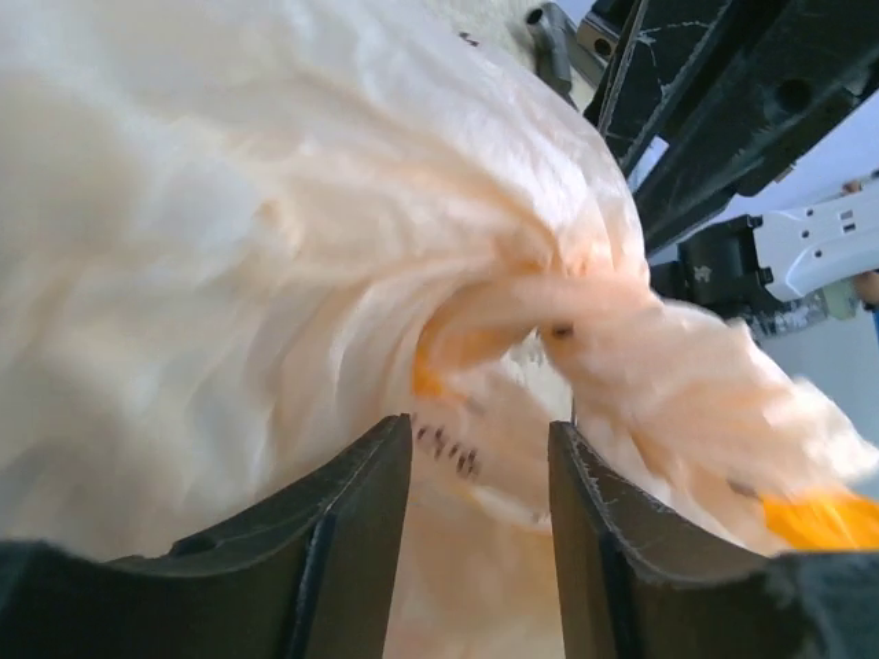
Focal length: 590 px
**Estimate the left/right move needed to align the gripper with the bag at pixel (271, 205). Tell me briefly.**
3.8 centimetres to the left.

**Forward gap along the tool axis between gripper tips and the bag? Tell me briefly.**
Something like 1.3 centimetres.

